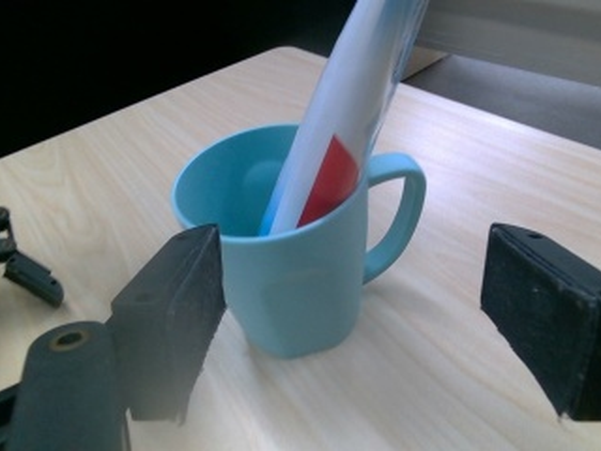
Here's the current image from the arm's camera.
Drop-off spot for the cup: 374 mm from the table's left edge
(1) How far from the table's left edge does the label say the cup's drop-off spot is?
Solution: The label says it is 374 mm from the table's left edge.
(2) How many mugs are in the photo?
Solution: There is one mug.
(3) Work out which of the spot at x=453, y=307 and the spot at x=323, y=273 is closer to the camera.
Solution: spot at x=323, y=273
(4) Distance from camera: which is greater, the mug at x=295, y=290 or the spot at x=213, y=403?
Solution: spot at x=213, y=403
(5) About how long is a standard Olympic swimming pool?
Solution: A standard Olympic swimming pool is about 50 metres long.
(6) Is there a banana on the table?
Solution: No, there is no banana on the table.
(7) Q: distance between the spot at x=286, y=294 and the mug at x=295, y=290? Use m.
Solution: 0.005
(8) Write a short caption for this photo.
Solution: Tube standing in a mug
(9) If I'm looking through this camera, how far away is the spot at x=547, y=72? Use m.
Solution: 1.340
